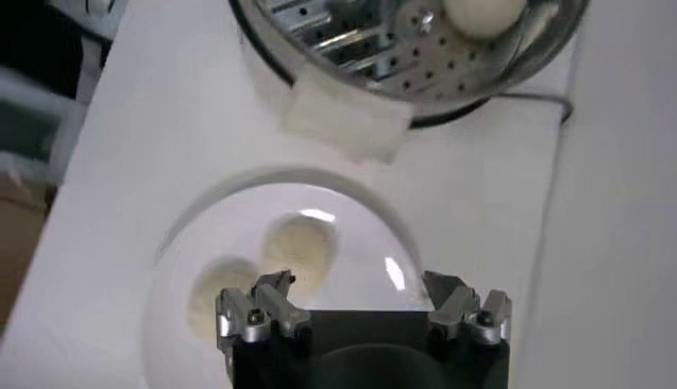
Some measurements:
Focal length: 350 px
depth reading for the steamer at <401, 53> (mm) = 307
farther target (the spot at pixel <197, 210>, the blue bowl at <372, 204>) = not in the image
